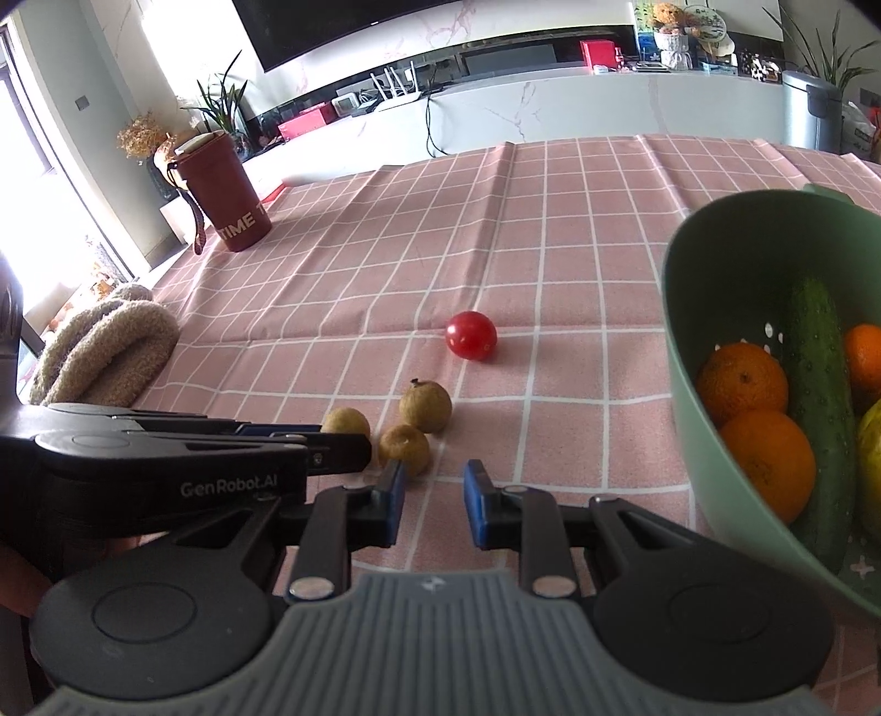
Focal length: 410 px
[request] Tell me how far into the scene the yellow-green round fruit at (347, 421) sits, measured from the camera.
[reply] about 0.193 m
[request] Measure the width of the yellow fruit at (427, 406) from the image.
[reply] about 0.023 m
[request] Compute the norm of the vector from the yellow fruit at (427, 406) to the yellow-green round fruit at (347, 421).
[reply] about 0.039 m
